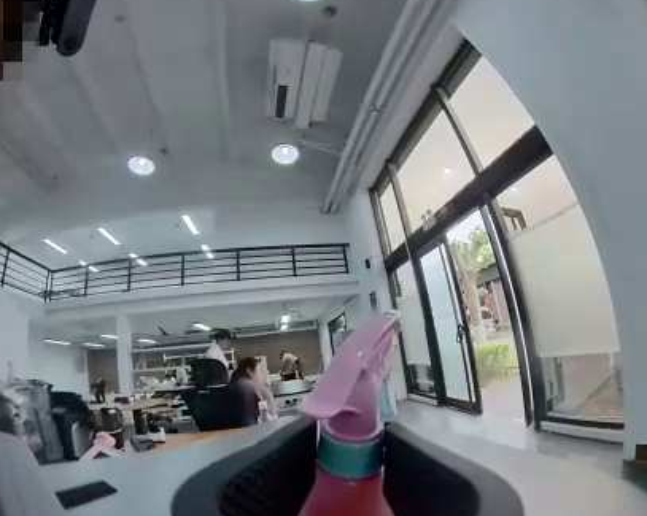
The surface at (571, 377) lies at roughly 1.25 meters from the camera.
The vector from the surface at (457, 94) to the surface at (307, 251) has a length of 3.83 meters.
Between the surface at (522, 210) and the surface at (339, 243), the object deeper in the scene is the surface at (339, 243).
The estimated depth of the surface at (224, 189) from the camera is 4.80 meters.
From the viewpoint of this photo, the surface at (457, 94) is 2.70 meters away.
